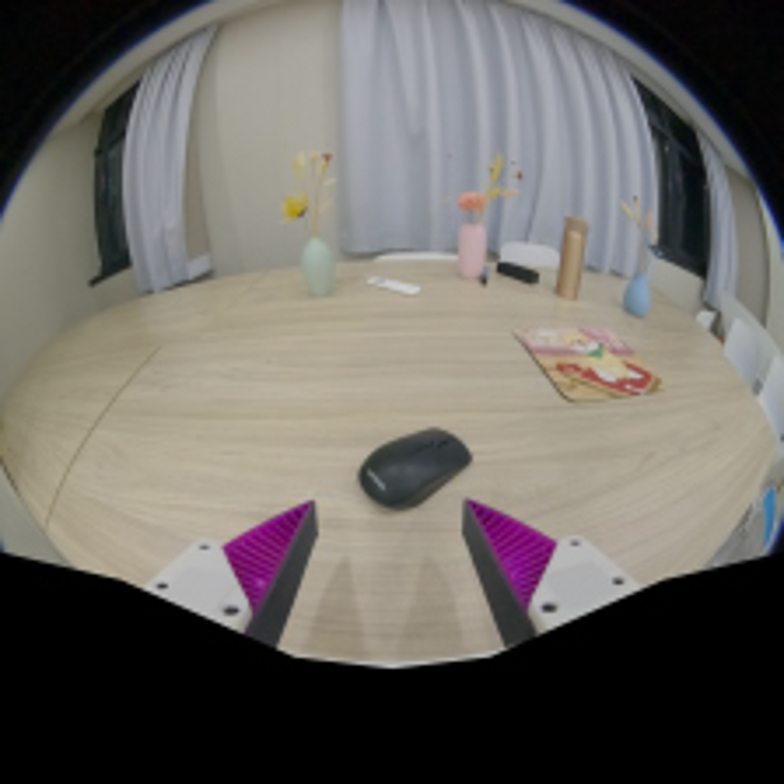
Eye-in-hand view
Suppose the wooden cylinder at pixel (575, 229) and the black computer mouse swapped positions. From the camera's view, which side of the wooden cylinder at pixel (575, 229) would the black computer mouse sit on, right or left? Format: JSON
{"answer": "right"}
To separate the wooden cylinder at pixel (575, 229) from the black computer mouse by inserting the gripper between them, on which side of the black computer mouse does it enter in the image, left or right? Format: JSON
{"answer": "right"}
